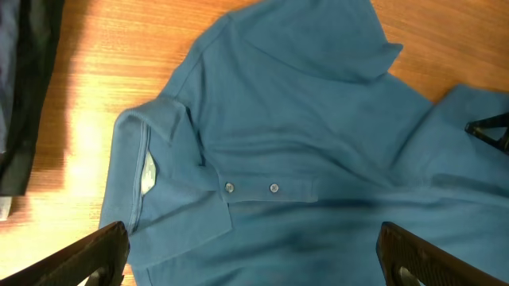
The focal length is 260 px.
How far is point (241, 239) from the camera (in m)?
0.33
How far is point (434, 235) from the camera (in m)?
0.42
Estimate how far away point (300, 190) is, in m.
0.35
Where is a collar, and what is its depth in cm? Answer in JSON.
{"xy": [122, 171], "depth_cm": 29.3}
